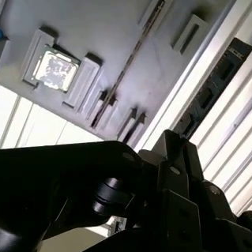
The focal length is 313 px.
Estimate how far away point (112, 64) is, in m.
0.30
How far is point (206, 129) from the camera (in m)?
0.35
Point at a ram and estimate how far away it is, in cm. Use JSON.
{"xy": [218, 82], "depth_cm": 13.7}
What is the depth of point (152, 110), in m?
0.33
